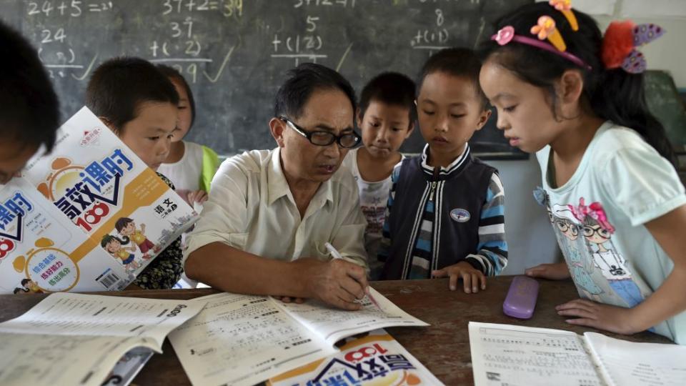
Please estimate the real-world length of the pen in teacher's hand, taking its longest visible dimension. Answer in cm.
13.7 centimetres
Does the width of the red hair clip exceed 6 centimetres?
Yes
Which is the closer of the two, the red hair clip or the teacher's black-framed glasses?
The red hair clip
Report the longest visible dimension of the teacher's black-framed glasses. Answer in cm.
14.8 centimetres
